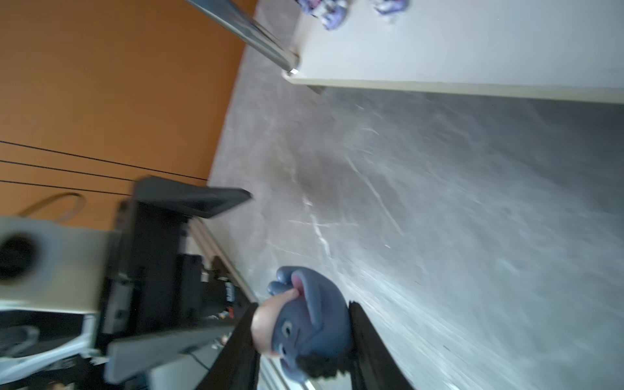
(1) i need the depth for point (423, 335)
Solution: The camera is 21.9 cm from point (423, 335).
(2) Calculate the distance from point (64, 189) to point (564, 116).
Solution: Around 80.0 cm.
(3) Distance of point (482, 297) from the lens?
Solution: Its depth is about 19.2 cm.
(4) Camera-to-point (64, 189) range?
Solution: 48.3 cm from the camera.
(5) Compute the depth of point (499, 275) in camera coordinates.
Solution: Point (499, 275) sits about 18.6 cm away.
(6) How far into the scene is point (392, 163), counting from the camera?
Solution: Around 26.3 cm.
